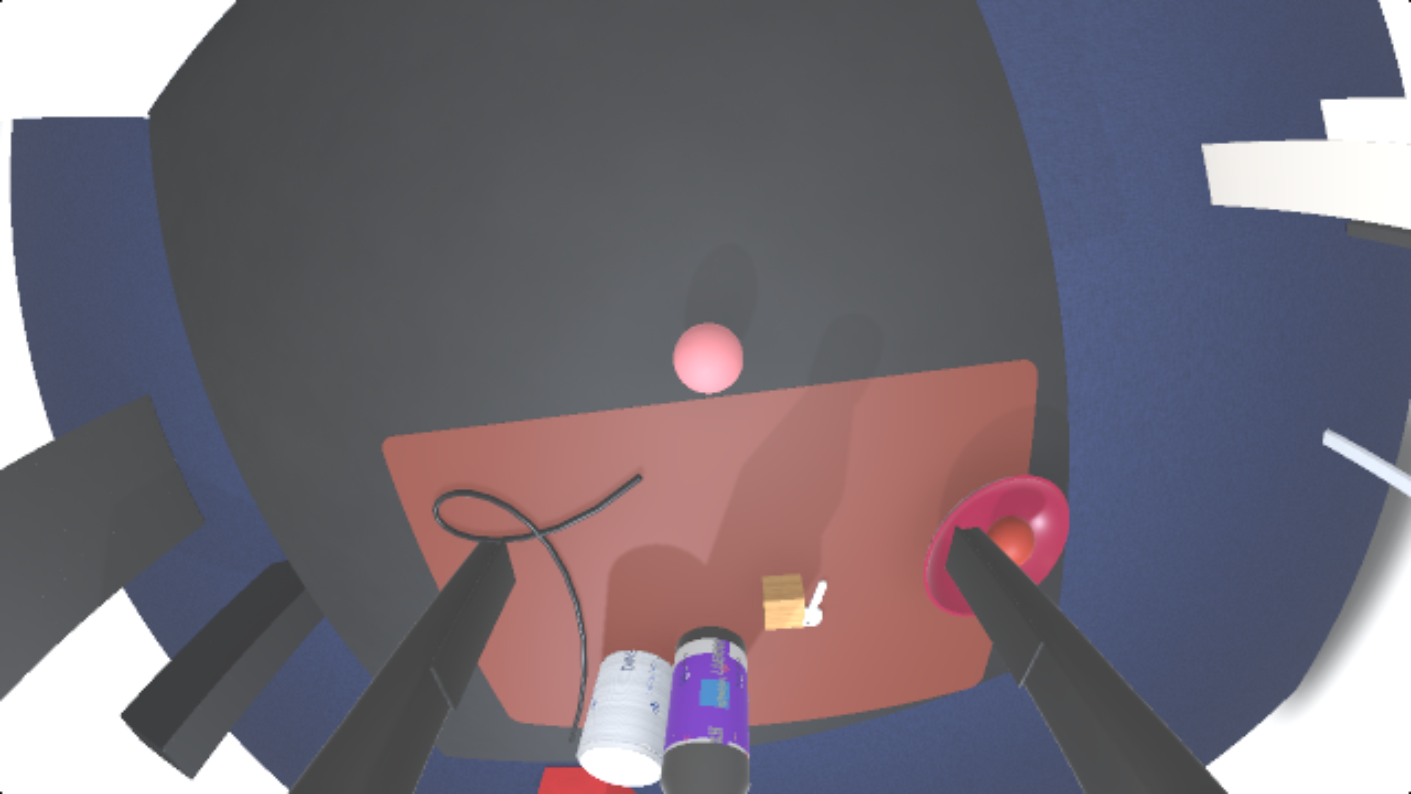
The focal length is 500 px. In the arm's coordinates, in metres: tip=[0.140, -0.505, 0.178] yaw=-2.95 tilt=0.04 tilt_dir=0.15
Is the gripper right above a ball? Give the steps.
Ball: pixel (708, 358)
Going straight down, the gripper lands at: (729, 358)
Gap right in the picture ≈ -0.012 m
Gap up in the picture ≈ 0.002 m
Picture right, in the arm's axes = (cos(yaw), sin(yaw)) = (cos(-2.95), sin(-2.95)) = (-0.982, -0.190)
Picture up, in the arm's axes = (-sin(yaw), cos(yaw)) = (0.190, -0.982)
Move = gap right · picture right + gap up · picture up = -0.012 · (-0.982, -0.190) + 0.002 · (0.190, -0.982) = (0.012, 0.000) m
Target = tip + move = (0.140, -0.505) + (0.012, 0.000) = (0.152, -0.505) m
Distance to move = √(0.012² + 0.000²) = 0.012 m
Lined up (within 0.02 m)? 0.012 < 0.02, so yes
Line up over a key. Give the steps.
Key: pixel (814, 603)
Going straight down, the gripper lands at: (729, 358)
Gap right in the picture ≈ 0.070 m
Gap up in the picture ≈ -0.214 m
Picture right, in the arm's axes = (cos(yaw), sin(yaw)) = (cos(-2.95), sin(-2.95)) = (-0.982, -0.190)
Picture up, in the arm's axes = (-sin(yaw), cos(yaw)) = (0.190, -0.982)
Move = gap right · picture right + gap up · picture up = 0.070 · (-0.982, -0.190) + (-0.214) · (0.190, -0.982) = (-0.109, 0.197) m
Target = tip + move = (0.140, -0.505) + (-0.109, 0.197) = (0.031, -0.308) m
Distance to move = √((-0.109)² + 0.197²) = 0.225 m
Lined up already (within 0.02 m)? 0.225 ≥ 0.02, so no
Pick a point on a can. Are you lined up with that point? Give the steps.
Can: pixel (627, 720)
Going straight down, the gripper lands at: (729, 358)
Gap right in the picture ≈ -0.079 m
Gap up in the picture ≈ -0.273 m
Picture right, in the arm's axes = (cos(yaw), sin(yaw)) = (cos(-2.95), sin(-2.95)) = (-0.982, -0.190)
Picture up, in the arm's axes = (-sin(yaw), cos(yaw)) = (0.190, -0.982)
Move = gap right · picture right + gap up · picture up = -0.079 · (-0.982, -0.190) + (-0.273) · (0.190, -0.982) = (0.026, 0.283) m
Target = tip + move = (0.140, -0.505) + (0.026, 0.283) = (0.166, -0.222) m
Distance to move = √(0.026² + 0.283²) = 0.284 m
Lined up (within 0.02 m)? 0.284 ≥ 0.02, so no
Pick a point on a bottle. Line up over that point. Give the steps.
Bottle: pixel (708, 715)
Going straight down, the gripper lands at: (729, 358)
Gap right in the picture ≈ -0.014 m
Gap up in the picture ≈ -0.242 m
Picture right, in the arm's axes = (cos(yaw), sin(yaw)) = (cos(-2.95), sin(-2.95)) = (-0.982, -0.190)
Picture up, in the arm's axes = (-sin(yaw), cos(yaw)) = (0.190, -0.982)
Move = gap right · picture right + gap up · picture up = -0.014 · (-0.982, -0.190) + (-0.242) · (0.190, -0.982) = (-0.032, 0.240) m
Target = tip + move = (0.140, -0.505) + (-0.032, 0.240) = (0.108, -0.265) m
Distance to move = √((-0.032)² + 0.240²) = 0.242 m
Lined up already (within 0.02 m)? 0.242 ≥ 0.02, so no
